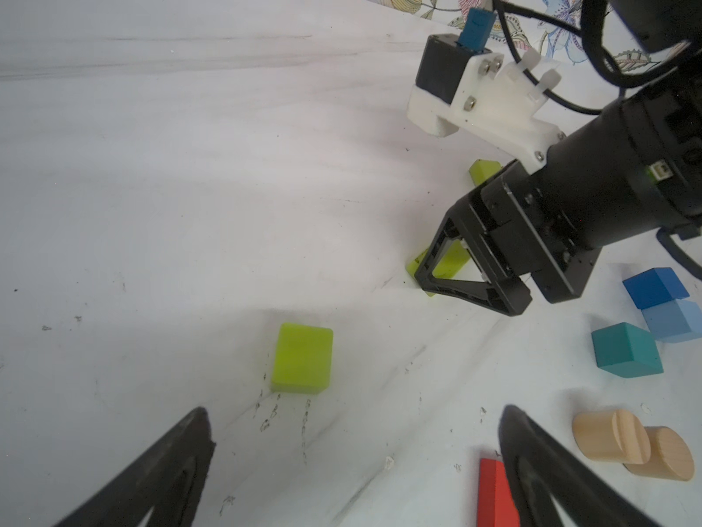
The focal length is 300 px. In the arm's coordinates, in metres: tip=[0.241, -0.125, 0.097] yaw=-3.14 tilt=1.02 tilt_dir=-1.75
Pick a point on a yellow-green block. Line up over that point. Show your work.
Yellow-green block: at (303, 346)
Spot straight below the gripper: (309, 433)
Error right in the image ≈ -0.011 m
Error up in the image ≈ 0.038 m
Image right, in the arm's axes = (cos(yaw), sin(yaw)) = (cos(-3.14), sin(-3.14)) = (-1.000, -0.002)
Image up, in the arm's axes = (-sin(yaw), cos(yaw)) = (0.002, -1.000)
Move = error right × image right + error up × image up = -0.011 × (-1.000, -0.002) + 0.038 × (0.002, -1.000) = (0.011, -0.038) m
Goal = tip + move = (0.241, -0.125) + (0.011, -0.038) = (0.252, -0.163) m
Length of the move = √(0.011² + (-0.038)²) = 0.040 m
Lined up to begin with (within 0.02 m)? 0.040 ≥ 0.02, so no
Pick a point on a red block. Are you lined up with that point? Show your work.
Red block: at (496, 507)
Spot straight below the gripper: (309, 433)
Error right in the image ≈ 0.106 m
Error up in the image ≈ -0.035 m
Image right, in the arm's axes = (cos(yaw), sin(yaw)) = (cos(-3.14), sin(-3.14)) = (-1.000, -0.002)
Image up, in the arm's axes = (-sin(yaw), cos(yaw)) = (0.002, -1.000)
Move = error right × image right + error up × image up = 0.106 × (-1.000, -0.002) + (-0.035) × (0.002, -1.000) = (-0.106, 0.035) m
Goal = tip + move = (0.241, -0.125) + (-0.106, 0.035) = (0.135, -0.090) m
Length of the move = √((-0.106)² + 0.035²) = 0.112 m
Lined up (within 0.02 m)? 0.112 ≥ 0.02, so no
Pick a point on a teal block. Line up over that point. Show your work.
Teal block: at (625, 344)
Spot straight below the gripper: (309, 433)
Error right in the image ≈ 0.245 m
Error up in the image ≈ 0.057 m
Image right, in the arm's axes = (cos(yaw), sin(yaw)) = (cos(-3.14), sin(-3.14)) = (-1.000, -0.002)
Image up, in the arm's axes = (-sin(yaw), cos(yaw)) = (0.002, -1.000)
Move = error right × image right + error up × image up = 0.245 × (-1.000, -0.002) + 0.057 × (0.002, -1.000) = (-0.245, -0.057) m
Goal = tip + move = (0.241, -0.125) + (-0.245, -0.057) = (-0.004, -0.182) m
Length of the move = √((-0.245)² + (-0.057)²) = 0.252 m
Lined up to begin with (within 0.02 m)? 0.252 ≥ 0.02, so no
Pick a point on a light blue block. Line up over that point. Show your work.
Light blue block: at (675, 319)
Spot straight below the gripper: (309, 433)
Error right in the image ≈ 0.330 m
Error up in the image ≈ 0.084 m
Image right, in the arm's axes = (cos(yaw), sin(yaw)) = (cos(-3.14), sin(-3.14)) = (-1.000, -0.002)
Image up, in the arm's axes = (-sin(yaw), cos(yaw)) = (0.002, -1.000)
Move = error right × image right + error up × image up = 0.330 × (-1.000, -0.002) + 0.084 × (0.002, -1.000) = (-0.330, -0.085) m
Goal = tip + move = (0.241, -0.125) + (-0.330, -0.085) = (-0.089, -0.210) m
Length of the move = √((-0.330)² + (-0.085)²) = 0.341 m
Lined up to begin with (within 0.02 m)? 0.341 ≥ 0.02, so no
